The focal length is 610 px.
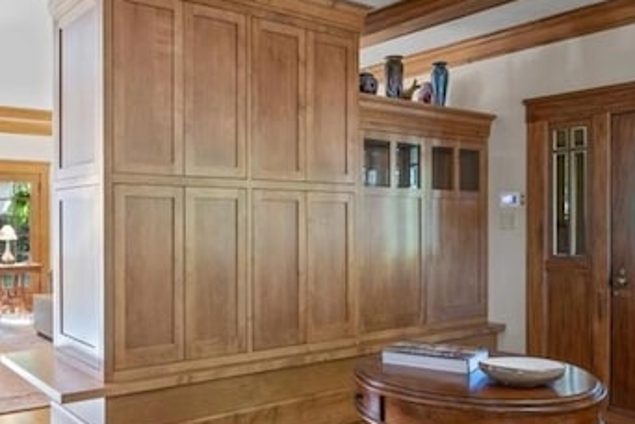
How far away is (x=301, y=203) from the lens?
371 cm

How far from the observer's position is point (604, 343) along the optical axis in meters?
4.62

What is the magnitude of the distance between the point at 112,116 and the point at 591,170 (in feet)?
11.2

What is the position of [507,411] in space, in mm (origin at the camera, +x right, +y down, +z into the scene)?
(591, 639, 2088)

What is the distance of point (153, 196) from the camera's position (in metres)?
3.03

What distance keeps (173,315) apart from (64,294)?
71 cm

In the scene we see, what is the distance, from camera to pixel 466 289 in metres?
5.01

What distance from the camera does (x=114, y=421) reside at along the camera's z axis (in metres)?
2.89

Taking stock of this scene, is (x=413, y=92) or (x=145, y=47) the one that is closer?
(x=145, y=47)

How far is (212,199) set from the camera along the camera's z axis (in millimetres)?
3279

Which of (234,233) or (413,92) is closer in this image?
(234,233)

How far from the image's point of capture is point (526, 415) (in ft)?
6.88

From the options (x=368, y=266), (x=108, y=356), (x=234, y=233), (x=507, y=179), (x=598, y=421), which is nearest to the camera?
(x=598, y=421)

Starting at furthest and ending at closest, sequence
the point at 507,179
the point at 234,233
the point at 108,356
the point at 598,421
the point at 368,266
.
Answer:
the point at 507,179, the point at 368,266, the point at 234,233, the point at 108,356, the point at 598,421

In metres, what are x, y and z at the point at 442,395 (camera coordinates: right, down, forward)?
(0.40, 0.61, 2.14)

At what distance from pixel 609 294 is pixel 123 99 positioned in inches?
139

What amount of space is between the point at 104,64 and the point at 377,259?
2.27m

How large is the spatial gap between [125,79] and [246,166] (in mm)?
834

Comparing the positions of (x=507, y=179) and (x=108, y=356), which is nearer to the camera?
(x=108, y=356)

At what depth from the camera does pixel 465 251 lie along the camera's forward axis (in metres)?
5.01

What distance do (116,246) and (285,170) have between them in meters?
1.16

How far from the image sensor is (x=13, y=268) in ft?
23.3

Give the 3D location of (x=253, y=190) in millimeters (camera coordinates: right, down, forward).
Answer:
(-373, -121, 3462)
